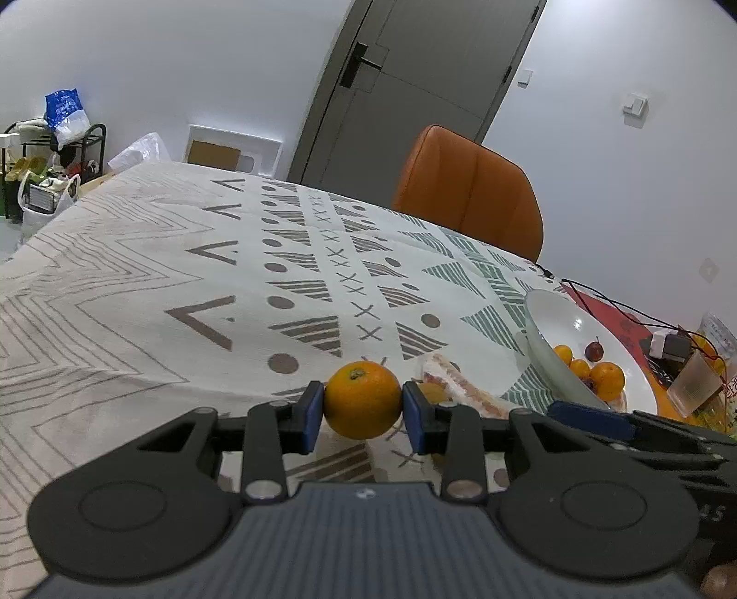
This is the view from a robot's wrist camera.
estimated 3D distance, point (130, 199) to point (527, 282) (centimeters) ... 53.7
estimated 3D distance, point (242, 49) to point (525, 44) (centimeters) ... 140.8
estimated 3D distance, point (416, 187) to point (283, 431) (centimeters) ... 64.8
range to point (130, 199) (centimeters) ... 27.1
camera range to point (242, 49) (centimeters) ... 112.1
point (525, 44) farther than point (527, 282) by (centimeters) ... 76.3
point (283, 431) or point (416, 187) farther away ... point (416, 187)
